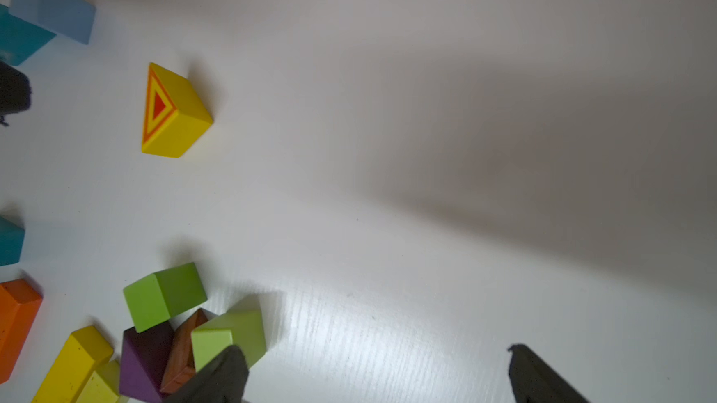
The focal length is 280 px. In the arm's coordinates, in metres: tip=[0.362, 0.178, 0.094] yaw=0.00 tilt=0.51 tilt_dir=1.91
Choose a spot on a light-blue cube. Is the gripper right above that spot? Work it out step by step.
Light-blue cube: pixel (44, 4)
Spot straight below the gripper: (393, 294)
Error right in the picture ≈ -0.242 m
Error up in the picture ≈ 0.181 m
Picture right, in the arm's axes = (cos(yaw), sin(yaw)) = (cos(0.00), sin(0.00)) = (1.000, 0.000)
Picture up, in the arm's axes = (-sin(yaw), cos(yaw)) = (0.000, 1.000)
Move = error right · picture right + error up · picture up = -0.242 · (1.000, 0.000) + 0.181 · (0.000, 1.000) = (-0.242, 0.181) m
Target = tip + move = (0.362, 0.178) + (-0.242, 0.181) = (0.120, 0.359) m
Distance to move = √((-0.242)² + 0.181²) = 0.302 m
Lined up (within 0.02 m)? 0.302 ≥ 0.02, so no
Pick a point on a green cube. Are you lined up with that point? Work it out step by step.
Green cube: pixel (170, 291)
Spot straight below the gripper: (393, 294)
Error right in the picture ≈ -0.146 m
Error up in the picture ≈ -0.001 m
Picture right, in the arm's axes = (cos(yaw), sin(yaw)) = (cos(0.00), sin(0.00)) = (1.000, 0.000)
Picture up, in the arm's axes = (-sin(yaw), cos(yaw)) = (0.000, 1.000)
Move = error right · picture right + error up · picture up = -0.146 · (1.000, 0.000) + (-0.001) · (0.000, 1.000) = (-0.146, -0.001) m
Target = tip + move = (0.362, 0.178) + (-0.146, -0.001) = (0.216, 0.177) m
Distance to move = √((-0.146)² + (-0.001)²) = 0.146 m
Lined up (within 0.02 m)? 0.146 ≥ 0.02, so no
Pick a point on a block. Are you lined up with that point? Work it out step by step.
Block: pixel (88, 351)
Spot straight below the gripper: (393, 294)
Error right in the picture ≈ -0.234 m
Error up in the picture ≈ -0.053 m
Picture right, in the arm's axes = (cos(yaw), sin(yaw)) = (cos(0.00), sin(0.00)) = (1.000, 0.000)
Picture up, in the arm's axes = (-sin(yaw), cos(yaw)) = (0.000, 1.000)
Move = error right · picture right + error up · picture up = -0.234 · (1.000, 0.000) + (-0.053) · (0.000, 1.000) = (-0.234, -0.053) m
Target = tip + move = (0.362, 0.178) + (-0.234, -0.053) = (0.128, 0.125) m
Distance to move = √((-0.234)² + (-0.053)²) = 0.240 m
Lined up (within 0.02 m)? 0.240 ≥ 0.02, so no
